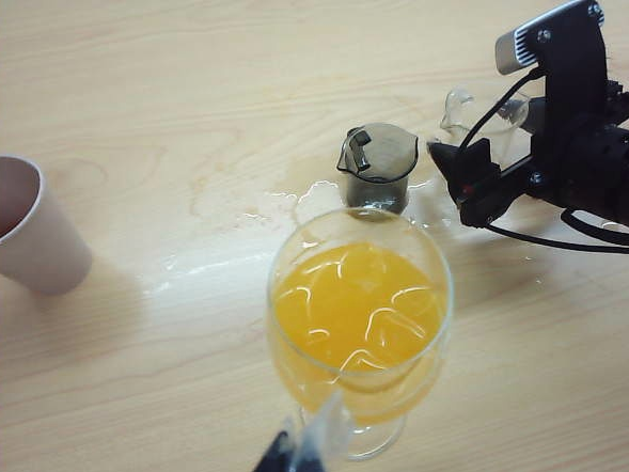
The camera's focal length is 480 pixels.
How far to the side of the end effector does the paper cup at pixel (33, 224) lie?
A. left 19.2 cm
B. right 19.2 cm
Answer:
A. left 19.2 cm
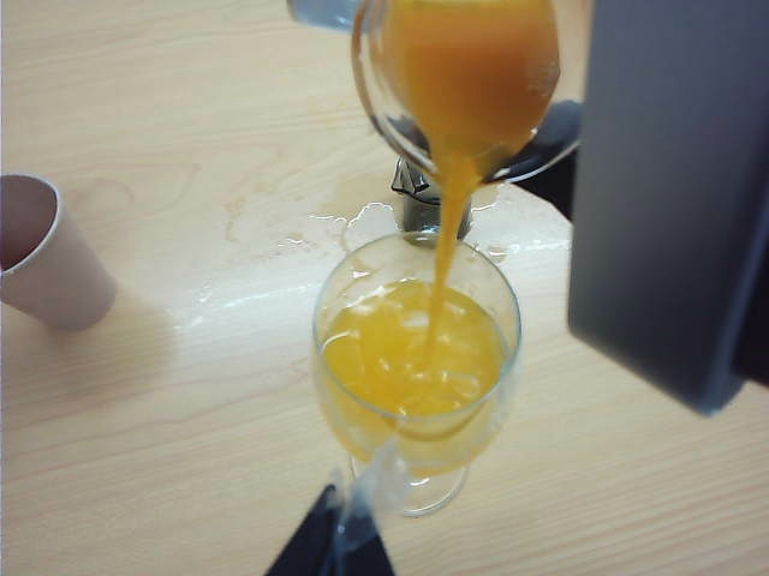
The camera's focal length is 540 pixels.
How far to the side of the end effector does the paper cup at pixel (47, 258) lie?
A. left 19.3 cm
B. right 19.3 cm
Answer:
A. left 19.3 cm
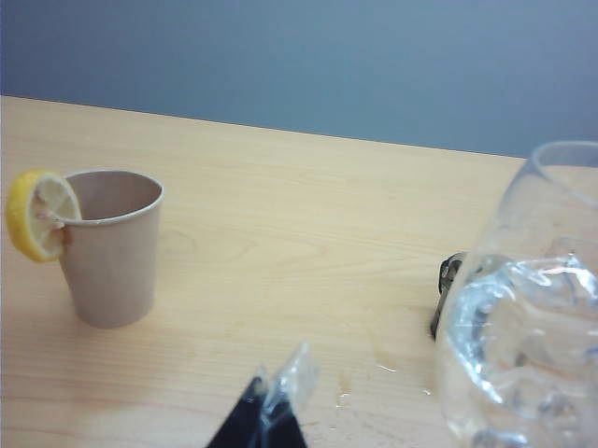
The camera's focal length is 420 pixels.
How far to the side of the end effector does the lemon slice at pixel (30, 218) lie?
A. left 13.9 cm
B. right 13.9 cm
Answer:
A. left 13.9 cm
